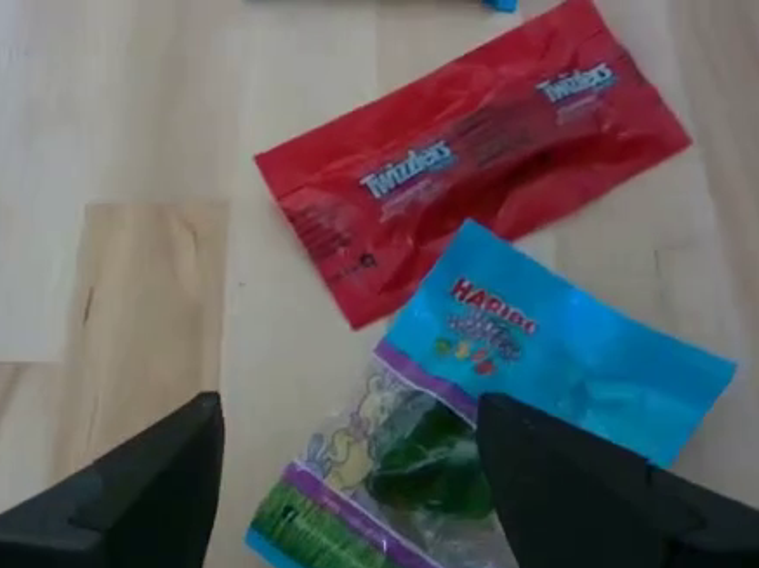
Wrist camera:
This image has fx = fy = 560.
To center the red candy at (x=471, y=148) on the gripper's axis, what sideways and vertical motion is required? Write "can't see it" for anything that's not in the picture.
Right 3.6 cm, up 4.7 cm
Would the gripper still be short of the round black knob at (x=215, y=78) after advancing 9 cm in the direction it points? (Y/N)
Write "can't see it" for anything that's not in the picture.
can't see it
